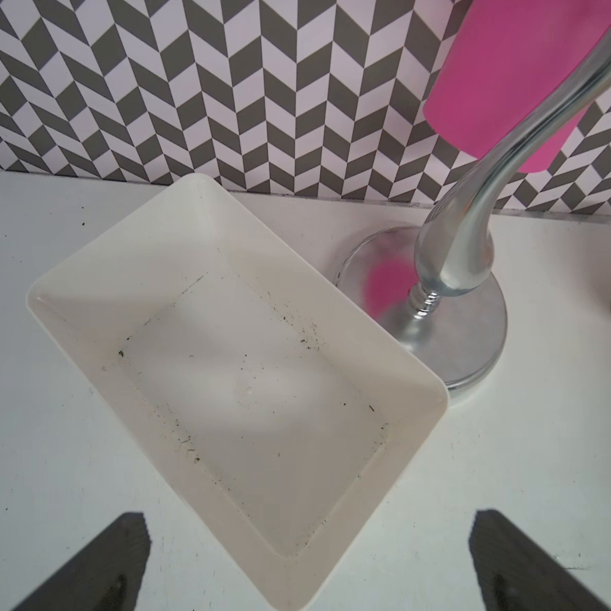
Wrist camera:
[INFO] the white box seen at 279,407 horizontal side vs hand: Left
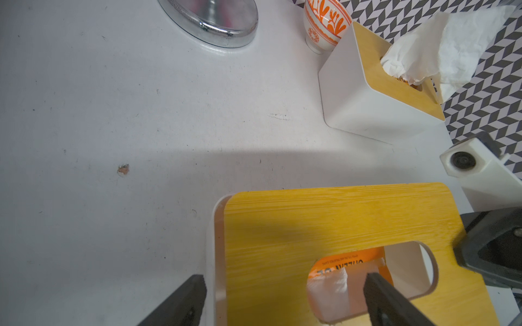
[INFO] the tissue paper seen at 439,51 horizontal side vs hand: Right
